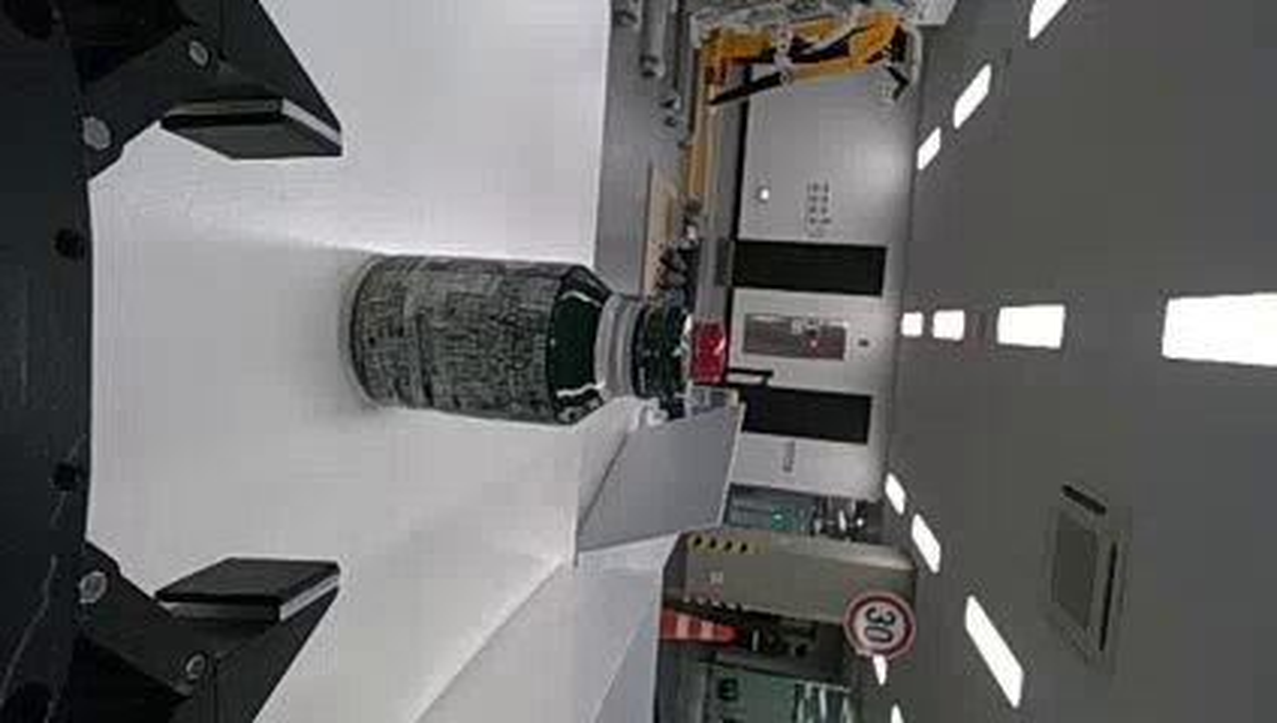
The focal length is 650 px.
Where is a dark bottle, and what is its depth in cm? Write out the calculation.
Location: (498, 338)
Endpoints: (349, 332), (686, 351)
Span in pixels = sqrt((686 - 349)^2 + (351 - 332)^2) = 338 px
True span ≈ 13.4 cm
Distance = focal length * true span / span in pixels = 650 * 13.4 / 338 = 25.8 cm
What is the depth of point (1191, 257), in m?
2.971
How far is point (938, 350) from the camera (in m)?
7.709
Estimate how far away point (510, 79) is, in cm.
41.4
